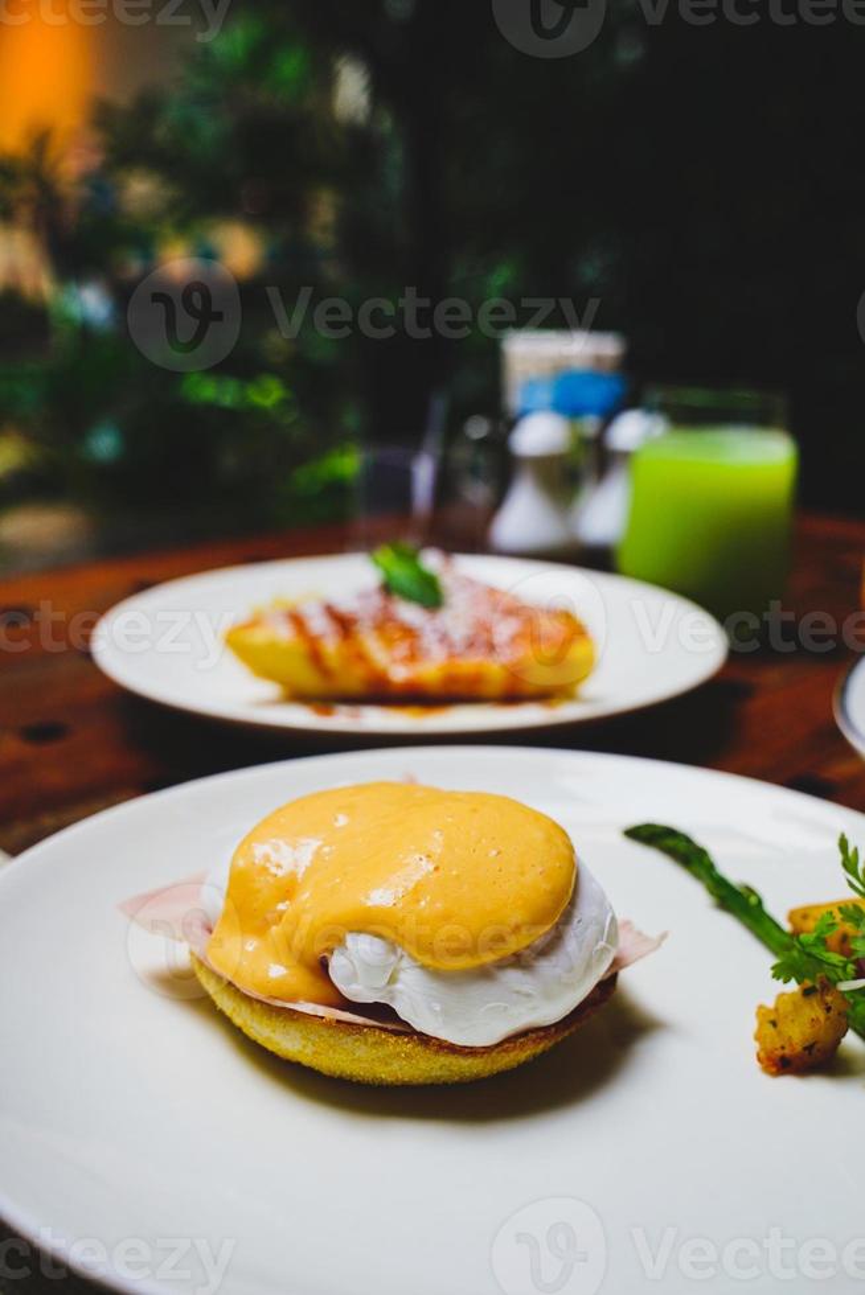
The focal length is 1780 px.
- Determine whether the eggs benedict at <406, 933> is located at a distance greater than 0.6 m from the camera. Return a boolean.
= False
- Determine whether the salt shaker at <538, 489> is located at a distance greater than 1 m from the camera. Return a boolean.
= False
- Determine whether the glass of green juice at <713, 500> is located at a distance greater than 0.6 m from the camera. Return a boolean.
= True
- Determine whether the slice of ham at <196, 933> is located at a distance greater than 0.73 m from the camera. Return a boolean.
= False
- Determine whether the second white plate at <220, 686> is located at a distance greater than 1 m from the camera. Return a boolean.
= False
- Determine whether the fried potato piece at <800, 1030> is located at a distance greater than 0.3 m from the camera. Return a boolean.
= True
